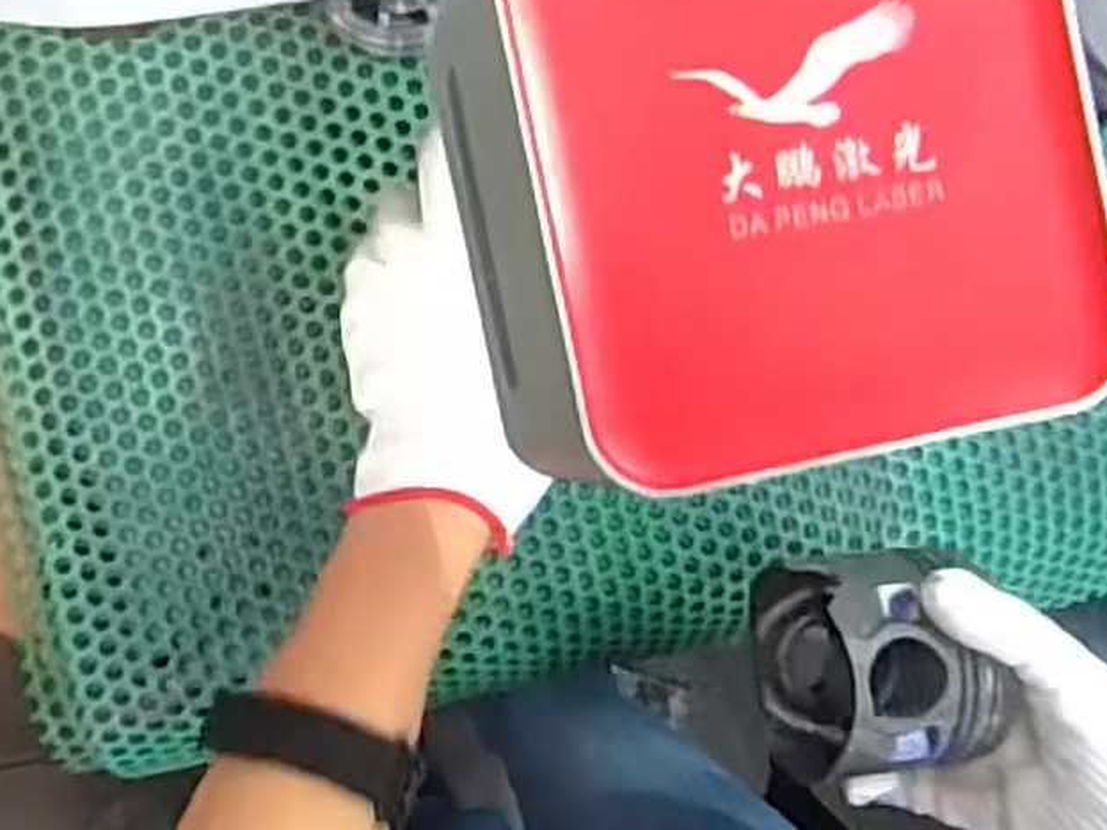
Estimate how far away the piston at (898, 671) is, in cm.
53.0
